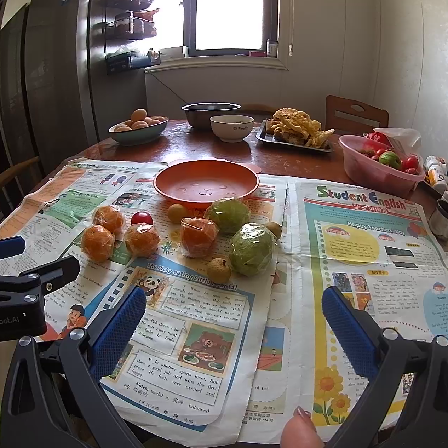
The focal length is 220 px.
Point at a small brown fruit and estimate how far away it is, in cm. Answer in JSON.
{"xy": [217, 270], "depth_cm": 19.8}
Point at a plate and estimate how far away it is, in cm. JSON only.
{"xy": [194, 183], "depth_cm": 34.9}
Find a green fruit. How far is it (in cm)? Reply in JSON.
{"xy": [388, 158], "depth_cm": 31.7}
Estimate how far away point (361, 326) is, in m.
0.069
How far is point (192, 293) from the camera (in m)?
0.197
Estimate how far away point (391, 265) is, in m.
0.222
